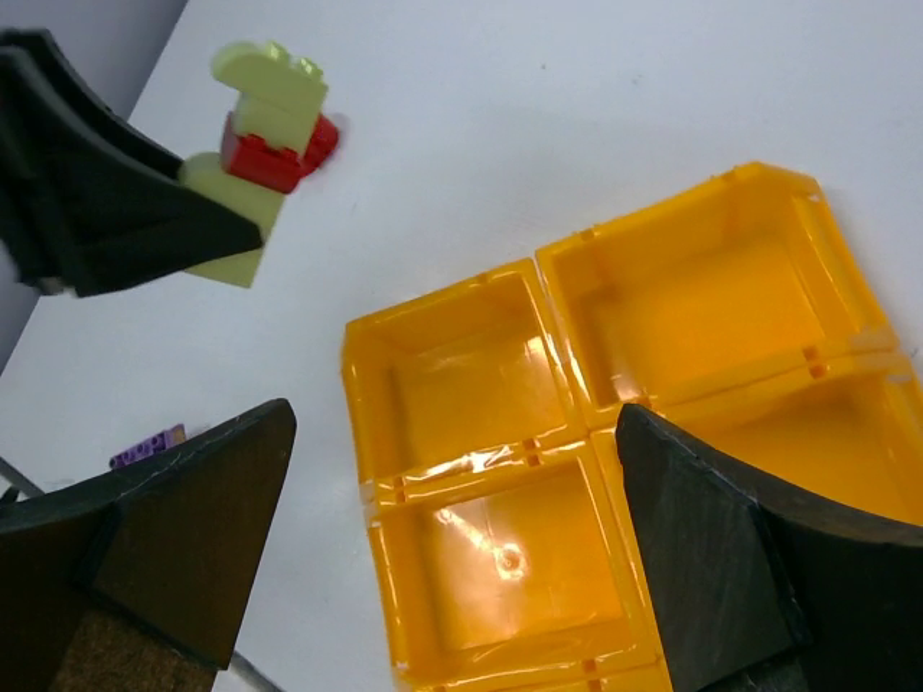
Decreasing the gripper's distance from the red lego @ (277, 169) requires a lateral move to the left.
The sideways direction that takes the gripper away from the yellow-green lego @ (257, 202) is right.
